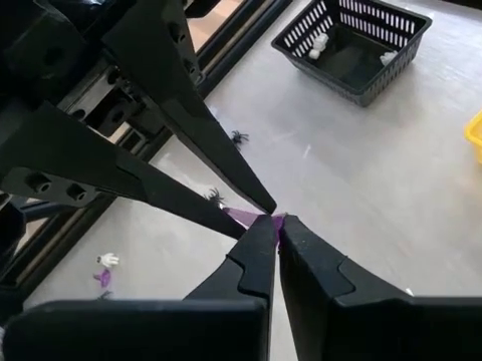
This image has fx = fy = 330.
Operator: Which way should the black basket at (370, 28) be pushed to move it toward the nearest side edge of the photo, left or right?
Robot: right
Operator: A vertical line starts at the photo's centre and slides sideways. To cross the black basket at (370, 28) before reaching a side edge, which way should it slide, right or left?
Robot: right
